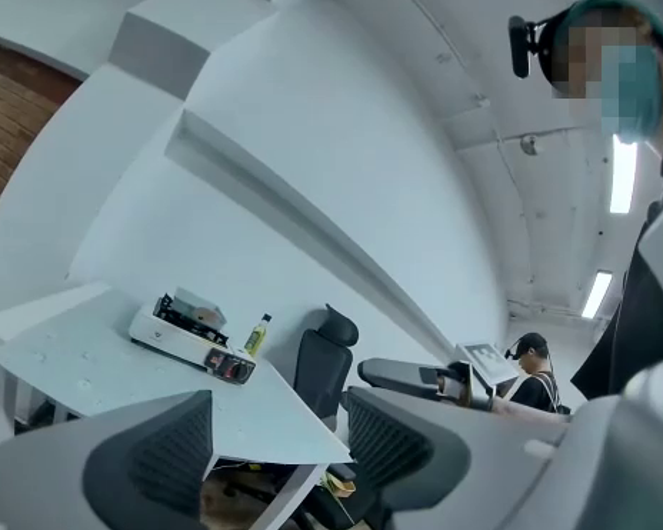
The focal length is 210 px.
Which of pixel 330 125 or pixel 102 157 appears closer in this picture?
pixel 102 157

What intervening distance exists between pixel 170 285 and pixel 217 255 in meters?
0.232

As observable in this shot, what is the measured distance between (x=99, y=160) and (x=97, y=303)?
0.457 meters

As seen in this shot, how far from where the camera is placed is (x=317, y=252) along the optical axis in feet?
3.660

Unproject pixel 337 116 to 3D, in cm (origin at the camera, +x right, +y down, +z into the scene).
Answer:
(6.0, -76.3, 101.6)

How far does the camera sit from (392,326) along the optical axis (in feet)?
4.992

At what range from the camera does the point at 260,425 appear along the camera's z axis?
365 millimetres

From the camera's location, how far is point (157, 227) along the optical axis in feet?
2.178

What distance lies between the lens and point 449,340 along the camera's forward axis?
6.079 feet

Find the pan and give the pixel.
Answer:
(196, 302)

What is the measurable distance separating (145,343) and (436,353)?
231.7 centimetres

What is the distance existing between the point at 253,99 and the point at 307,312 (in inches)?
40.21

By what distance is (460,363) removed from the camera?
0.210 metres

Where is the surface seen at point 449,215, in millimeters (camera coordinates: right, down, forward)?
(966, -411, 1710)

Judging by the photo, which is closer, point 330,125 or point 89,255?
point 89,255

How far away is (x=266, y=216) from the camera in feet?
3.087

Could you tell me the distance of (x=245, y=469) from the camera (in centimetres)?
84.9
